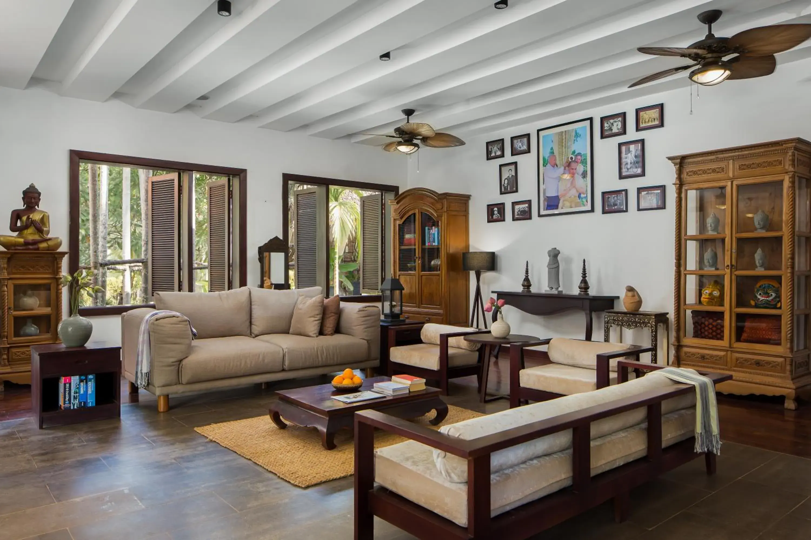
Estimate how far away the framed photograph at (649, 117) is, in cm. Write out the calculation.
Edges: (635, 117), (663, 117)
Physical size ≈ 28.6 cm
Apparent size = 663 − 635 = 28 px
Focal length ≈ 580 px
Distance = focal length × physical size ÷ apparent size = 580 × 28.6 ÷ 28 = 592.4 cm
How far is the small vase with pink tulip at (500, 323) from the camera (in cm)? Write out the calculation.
Edges: (492, 297), (501, 338)
Physical size ≈ 34.8 cm
Apparent size = √((501 − 492)² + (338 − 297)²) = 42 px
Distance = focal length × physical size ÷ apparent size = 580 × 34.8 ÷ 42 = 480.6 cm
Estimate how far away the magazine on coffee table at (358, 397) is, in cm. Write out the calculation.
Edges: (331, 397), (386, 395)
Physical size ≈ 34.2 cm
Apparent size = √((386 − 331)² + (397 − 395)²) = 55 px
Distance = focal length × physical size ÷ apparent size = 580 × 34.2 ÷ 55 = 360.7 cm
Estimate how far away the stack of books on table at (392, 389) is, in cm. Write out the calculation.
Edges: (372, 389), (408, 386)
Physical size ≈ 23.3 cm
Apparent size = √((408 − 372)² + (389 − 386)²) = 36 px
Distance = focal length × physical size ÷ apparent size = 580 × 23.3 ÷ 36 = 375.4 cm
